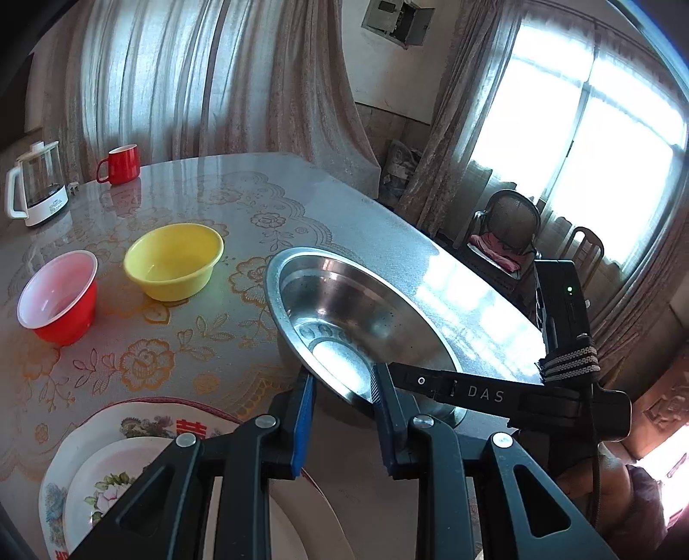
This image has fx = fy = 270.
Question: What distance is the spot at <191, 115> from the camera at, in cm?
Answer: It's roughly 113.5 centimetres from the lens.

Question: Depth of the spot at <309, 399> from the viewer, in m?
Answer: About 0.098 metres.

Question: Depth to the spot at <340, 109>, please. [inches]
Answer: That's 59.7 inches.

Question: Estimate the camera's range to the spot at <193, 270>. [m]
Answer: About 0.263 metres from the camera.

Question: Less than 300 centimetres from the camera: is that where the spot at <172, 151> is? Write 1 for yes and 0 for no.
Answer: 1

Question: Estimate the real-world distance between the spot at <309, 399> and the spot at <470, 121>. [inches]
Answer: Approximately 96.6 inches.

